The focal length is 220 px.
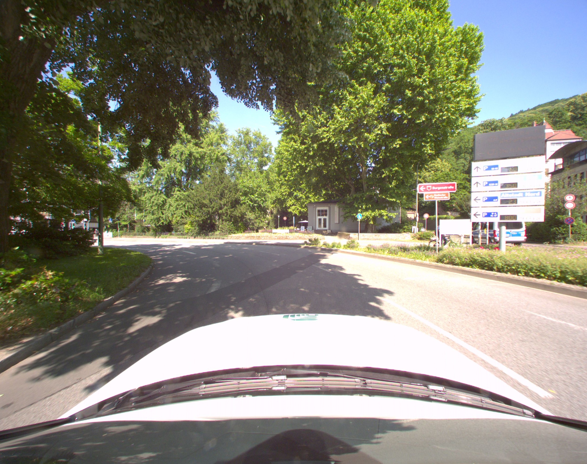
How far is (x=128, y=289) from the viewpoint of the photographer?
18.6 feet

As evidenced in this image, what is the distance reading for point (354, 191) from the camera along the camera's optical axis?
105 feet

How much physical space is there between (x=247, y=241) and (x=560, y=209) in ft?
97.4

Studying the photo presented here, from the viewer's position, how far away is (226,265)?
387 inches

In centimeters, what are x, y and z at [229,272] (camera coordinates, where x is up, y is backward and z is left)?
(-156, -835, 258)

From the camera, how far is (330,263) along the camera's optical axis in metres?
9.81

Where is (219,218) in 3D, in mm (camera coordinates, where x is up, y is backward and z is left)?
(1750, -33115, 11848)

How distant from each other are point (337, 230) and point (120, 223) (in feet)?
132

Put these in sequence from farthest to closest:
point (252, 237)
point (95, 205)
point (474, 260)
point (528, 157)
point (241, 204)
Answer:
point (241, 204)
point (252, 237)
point (95, 205)
point (528, 157)
point (474, 260)

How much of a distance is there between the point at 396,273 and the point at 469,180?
5.19 m

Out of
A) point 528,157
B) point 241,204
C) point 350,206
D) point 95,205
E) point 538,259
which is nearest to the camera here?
point 538,259

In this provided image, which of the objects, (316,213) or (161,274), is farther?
(316,213)

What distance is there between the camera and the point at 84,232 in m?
14.1

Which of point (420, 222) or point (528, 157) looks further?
point (420, 222)

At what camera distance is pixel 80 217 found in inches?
671

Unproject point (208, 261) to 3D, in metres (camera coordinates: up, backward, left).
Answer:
(-1.55, -11.11, 4.49)

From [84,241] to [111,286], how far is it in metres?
12.3

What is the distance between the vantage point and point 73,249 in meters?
12.7

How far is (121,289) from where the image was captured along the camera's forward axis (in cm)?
547

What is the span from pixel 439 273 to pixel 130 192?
16.6 meters

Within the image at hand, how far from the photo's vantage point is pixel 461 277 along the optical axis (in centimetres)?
669

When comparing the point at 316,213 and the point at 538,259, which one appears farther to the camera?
the point at 316,213

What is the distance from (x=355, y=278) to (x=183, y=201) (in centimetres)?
3601
